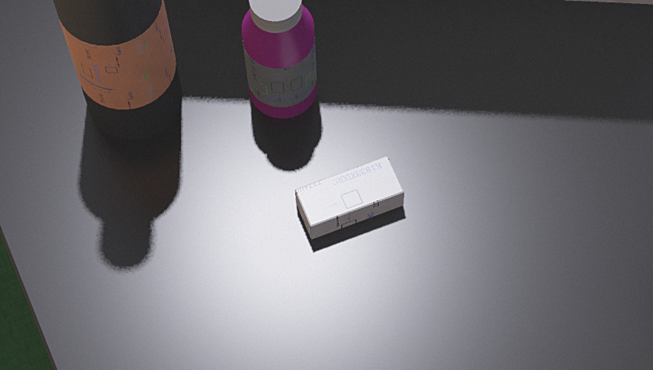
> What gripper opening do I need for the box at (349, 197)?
3.1 centimeters
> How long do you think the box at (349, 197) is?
6.2 centimeters
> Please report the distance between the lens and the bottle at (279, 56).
91.7 centimeters
